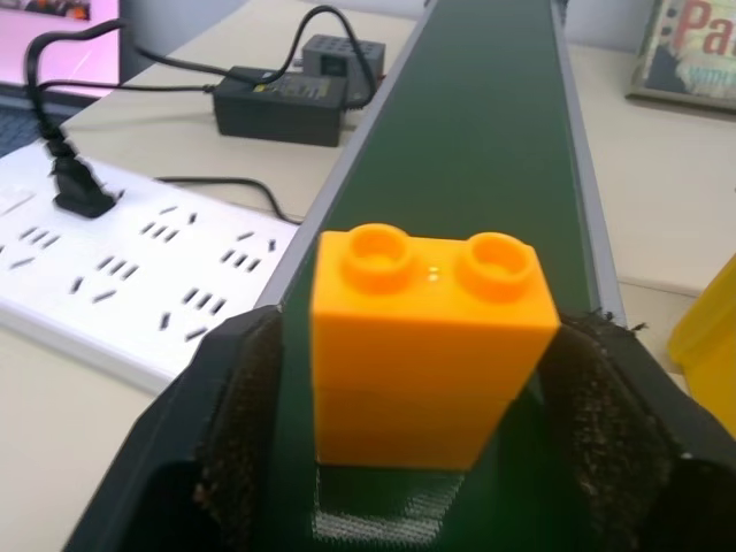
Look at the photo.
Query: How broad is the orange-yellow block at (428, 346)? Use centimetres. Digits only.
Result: 3.6
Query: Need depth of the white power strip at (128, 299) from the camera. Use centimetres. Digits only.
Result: 17.1
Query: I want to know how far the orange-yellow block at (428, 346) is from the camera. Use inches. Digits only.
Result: 2.8
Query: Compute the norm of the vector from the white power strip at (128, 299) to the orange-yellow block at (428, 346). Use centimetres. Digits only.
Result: 14.2
